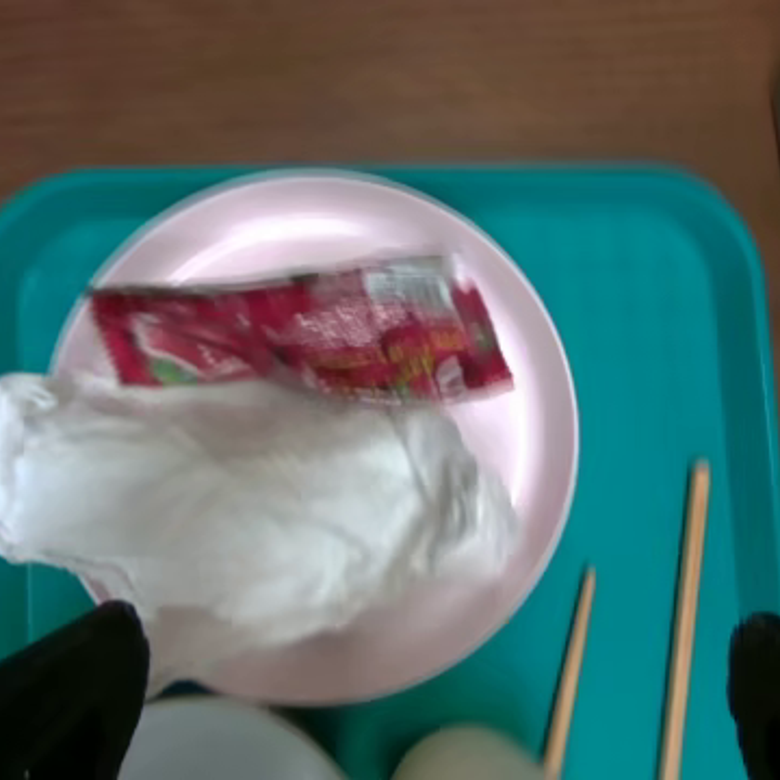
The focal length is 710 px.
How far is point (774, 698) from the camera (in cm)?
8.4
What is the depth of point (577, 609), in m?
0.28
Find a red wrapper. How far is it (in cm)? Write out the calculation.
Position in the image: (375, 332)
Endpoints: (110, 359), (490, 324)
Span in the image = √((490 − 110)² + (359 − 324)²) = 382 px
Real span ≈ 13.0 cm
Distance from the camera = focal length × real span ÷ span in the image = 710 × 13.0 ÷ 382 = 24.2 cm
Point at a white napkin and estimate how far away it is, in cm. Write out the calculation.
Position in the image: (250, 501)
Endpoints: (227, 657), (235, 384)
Span in the image = √((235 − 227)² + (657 − 384)²) = 273 px
Real span ≈ 8.9 cm
Distance from the camera = focal length × real span ÷ span in the image = 710 × 8.9 ÷ 273 = 23.1 cm
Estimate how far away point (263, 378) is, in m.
0.24
